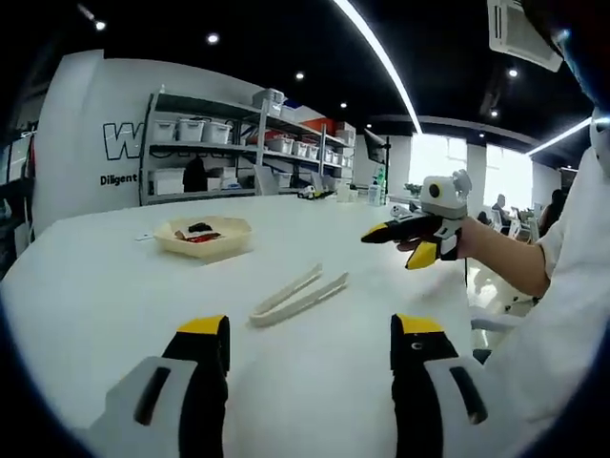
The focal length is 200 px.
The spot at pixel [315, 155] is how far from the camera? about 3.55 meters
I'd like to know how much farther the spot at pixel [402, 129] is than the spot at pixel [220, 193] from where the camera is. about 2.57 meters
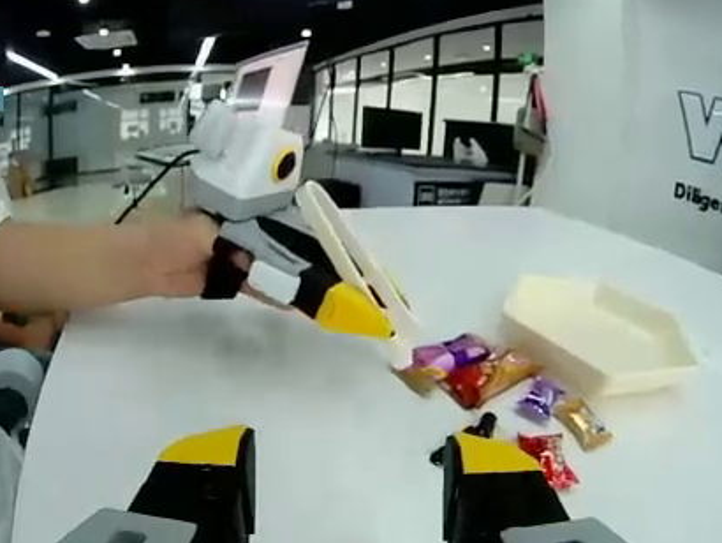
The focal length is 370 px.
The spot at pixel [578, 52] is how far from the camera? about 1.96 meters
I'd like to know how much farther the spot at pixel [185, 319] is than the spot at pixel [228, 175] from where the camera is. about 0.08 meters
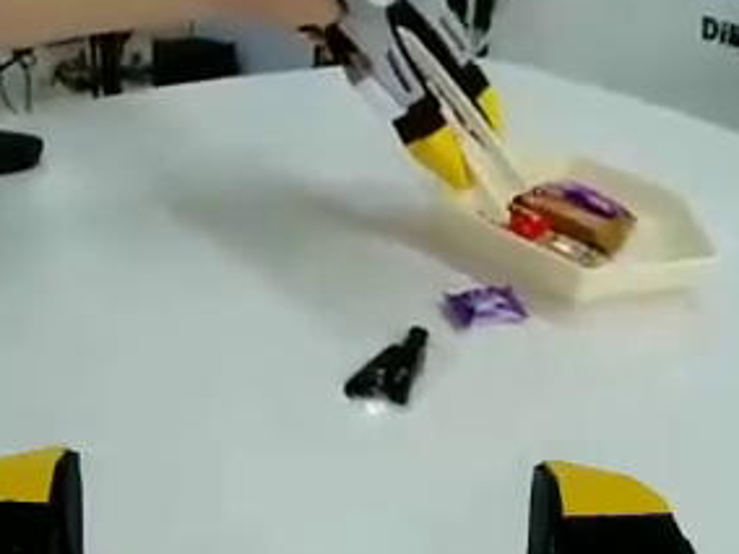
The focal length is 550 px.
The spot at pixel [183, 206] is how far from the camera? about 0.38 meters
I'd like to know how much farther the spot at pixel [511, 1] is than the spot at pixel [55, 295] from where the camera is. about 2.18 meters
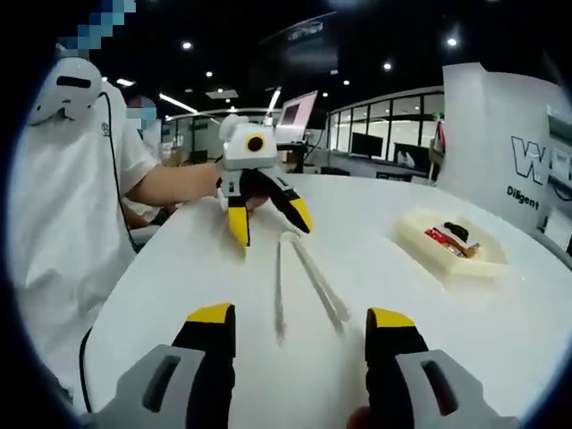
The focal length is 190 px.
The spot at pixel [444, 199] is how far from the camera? about 0.61 meters
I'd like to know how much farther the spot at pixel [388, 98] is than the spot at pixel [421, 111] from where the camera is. about 0.78 meters
